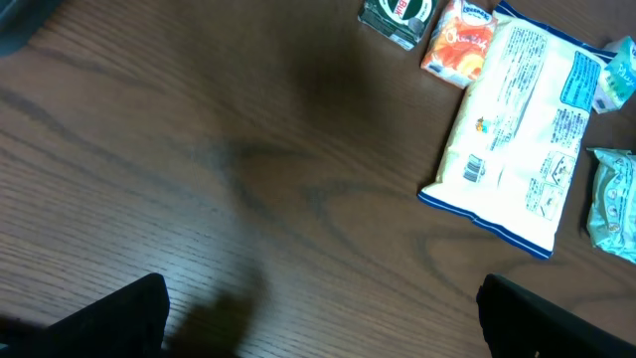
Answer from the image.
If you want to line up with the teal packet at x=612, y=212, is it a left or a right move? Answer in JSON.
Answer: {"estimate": "right"}
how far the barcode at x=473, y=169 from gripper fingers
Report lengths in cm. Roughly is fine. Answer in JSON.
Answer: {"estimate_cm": 25}
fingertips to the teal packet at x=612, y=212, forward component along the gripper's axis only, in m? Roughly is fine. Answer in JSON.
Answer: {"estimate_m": 0.23}
